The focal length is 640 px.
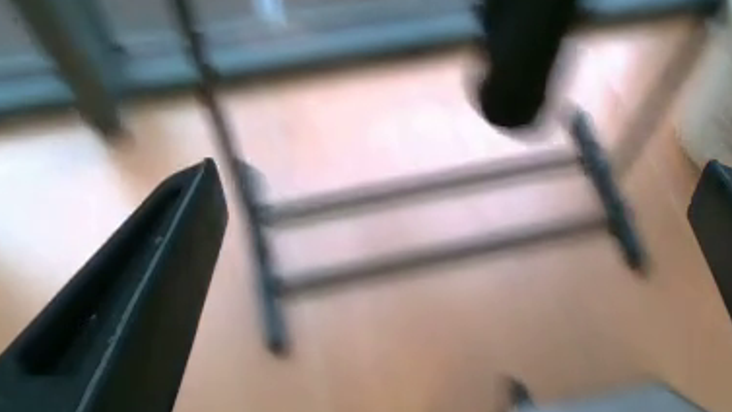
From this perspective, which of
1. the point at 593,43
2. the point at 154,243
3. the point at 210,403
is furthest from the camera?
the point at 593,43

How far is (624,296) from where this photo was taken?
1.257 metres

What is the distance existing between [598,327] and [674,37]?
863 mm

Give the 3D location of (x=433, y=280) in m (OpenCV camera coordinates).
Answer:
(0.141, 0.149, 1.260)

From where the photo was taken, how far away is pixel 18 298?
1.240m

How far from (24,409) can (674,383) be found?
1.269 m

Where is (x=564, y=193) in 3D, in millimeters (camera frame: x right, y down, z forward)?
(443, -29, 1371)

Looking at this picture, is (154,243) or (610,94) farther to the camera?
(610,94)

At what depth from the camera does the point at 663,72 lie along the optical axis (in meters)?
1.548

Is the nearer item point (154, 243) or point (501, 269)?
point (154, 243)

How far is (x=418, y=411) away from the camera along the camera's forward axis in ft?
3.739

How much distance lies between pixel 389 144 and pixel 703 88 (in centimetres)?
71.1

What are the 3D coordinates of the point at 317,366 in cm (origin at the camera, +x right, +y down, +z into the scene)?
(-8.5, 29.6, 117.7)

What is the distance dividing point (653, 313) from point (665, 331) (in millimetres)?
41

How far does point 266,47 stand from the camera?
1453 mm

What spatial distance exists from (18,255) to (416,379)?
809mm

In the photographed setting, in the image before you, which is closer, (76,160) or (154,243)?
(154,243)

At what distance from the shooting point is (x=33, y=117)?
1.432 m

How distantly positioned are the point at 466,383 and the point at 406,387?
0.113m

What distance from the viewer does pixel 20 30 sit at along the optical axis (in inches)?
53.45

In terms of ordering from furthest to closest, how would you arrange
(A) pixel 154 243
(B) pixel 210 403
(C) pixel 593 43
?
1. (C) pixel 593 43
2. (B) pixel 210 403
3. (A) pixel 154 243

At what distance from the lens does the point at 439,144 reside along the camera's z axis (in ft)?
4.656

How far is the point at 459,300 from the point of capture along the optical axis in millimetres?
1241
